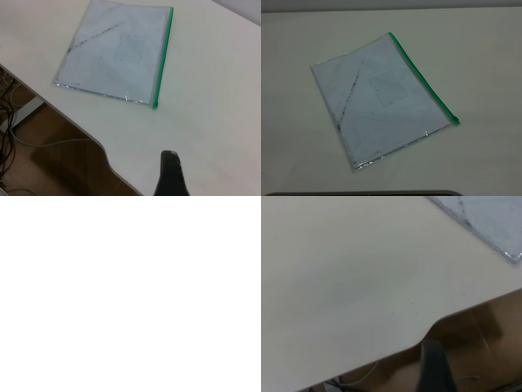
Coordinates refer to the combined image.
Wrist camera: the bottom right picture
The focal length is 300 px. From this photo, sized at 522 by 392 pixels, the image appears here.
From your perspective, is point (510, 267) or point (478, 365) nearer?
point (510, 267)

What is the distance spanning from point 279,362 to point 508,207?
16.70 inches

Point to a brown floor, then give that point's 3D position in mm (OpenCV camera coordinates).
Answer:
(489, 332), at (389, 154, 1214)

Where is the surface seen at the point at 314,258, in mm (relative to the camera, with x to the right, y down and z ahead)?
(-123, -56, 476)

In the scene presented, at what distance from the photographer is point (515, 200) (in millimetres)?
492

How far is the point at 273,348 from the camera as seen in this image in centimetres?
43.4

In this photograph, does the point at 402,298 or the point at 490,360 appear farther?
the point at 490,360

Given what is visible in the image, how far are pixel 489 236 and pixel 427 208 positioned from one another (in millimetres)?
109

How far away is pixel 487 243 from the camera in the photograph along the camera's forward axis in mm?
474

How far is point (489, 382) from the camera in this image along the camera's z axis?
116.3 cm

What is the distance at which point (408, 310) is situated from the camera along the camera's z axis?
0.45 metres

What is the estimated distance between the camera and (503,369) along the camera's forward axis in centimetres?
117.7

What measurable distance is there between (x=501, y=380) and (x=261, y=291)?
99.3 cm

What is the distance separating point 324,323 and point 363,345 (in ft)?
0.22

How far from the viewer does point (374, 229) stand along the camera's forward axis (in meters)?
0.49

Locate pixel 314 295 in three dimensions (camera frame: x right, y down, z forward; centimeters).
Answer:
(-11.7, 0.2, 45.7)

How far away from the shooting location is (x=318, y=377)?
420 millimetres
